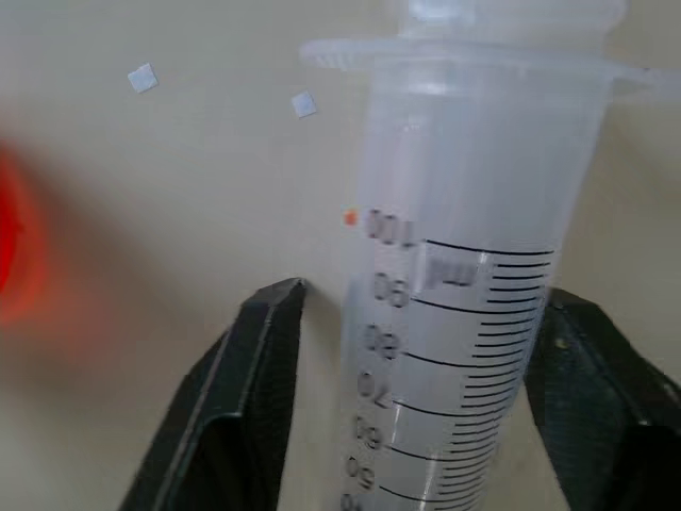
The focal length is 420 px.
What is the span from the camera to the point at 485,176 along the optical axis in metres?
0.066

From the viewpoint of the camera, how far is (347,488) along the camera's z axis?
0.294 feet

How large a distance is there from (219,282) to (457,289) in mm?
58

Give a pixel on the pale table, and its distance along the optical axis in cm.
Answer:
[160,192], 9.7 cm

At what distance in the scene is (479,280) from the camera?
69mm

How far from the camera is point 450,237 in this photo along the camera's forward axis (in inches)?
2.67

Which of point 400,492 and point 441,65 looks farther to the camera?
point 400,492

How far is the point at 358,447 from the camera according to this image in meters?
0.086

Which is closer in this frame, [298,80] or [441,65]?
[441,65]

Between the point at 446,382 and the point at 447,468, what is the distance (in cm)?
2.0

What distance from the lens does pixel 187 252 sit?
0.330ft

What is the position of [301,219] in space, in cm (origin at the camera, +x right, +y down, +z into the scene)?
(-0.8, -0.8, 9.7)

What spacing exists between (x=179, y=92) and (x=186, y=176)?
0.71 inches

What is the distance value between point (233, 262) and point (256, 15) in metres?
0.054

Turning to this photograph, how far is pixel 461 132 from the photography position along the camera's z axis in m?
0.065

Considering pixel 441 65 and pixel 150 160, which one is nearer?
pixel 441 65

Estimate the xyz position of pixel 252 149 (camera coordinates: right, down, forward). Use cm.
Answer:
(-1.8, -2.4, 9.3)

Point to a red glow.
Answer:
[12,250]

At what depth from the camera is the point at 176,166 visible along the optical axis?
0.095m
